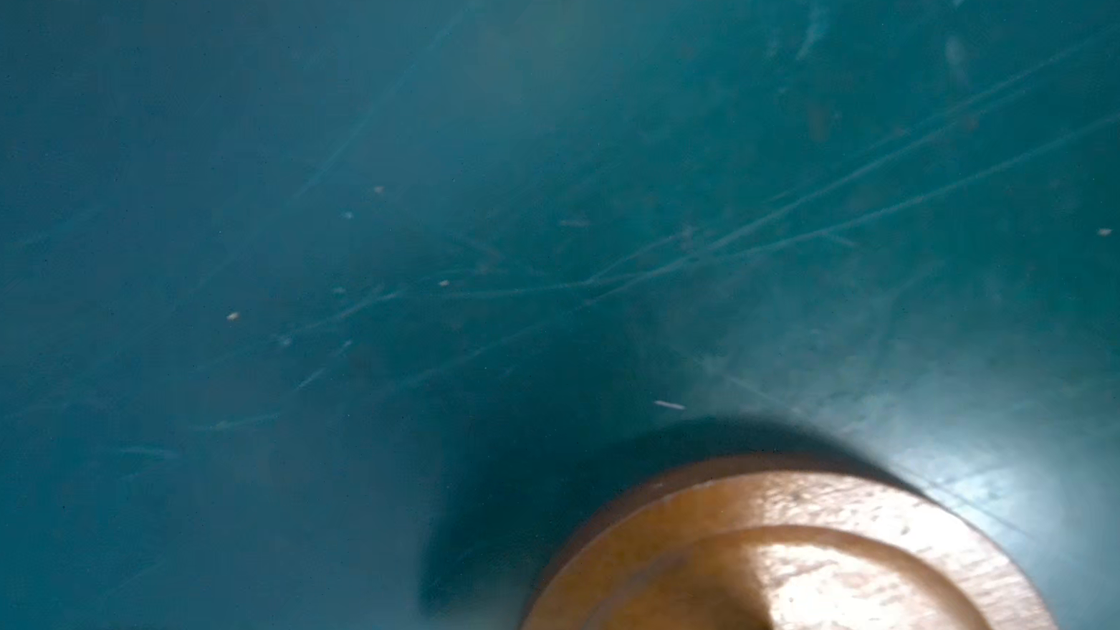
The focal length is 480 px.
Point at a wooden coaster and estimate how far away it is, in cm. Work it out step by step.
Location: (733, 552)
Edges: (527, 613), (1047, 613)
Apparent span = 1047 - 527 = 520 px
Actual span ≈ 9.3 cm
Depth = focal length × actual span / apparent span = 480 × 9.3 / 520 = 8.6 cm
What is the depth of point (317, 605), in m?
0.11
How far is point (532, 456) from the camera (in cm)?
9.6
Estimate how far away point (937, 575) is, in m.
0.09
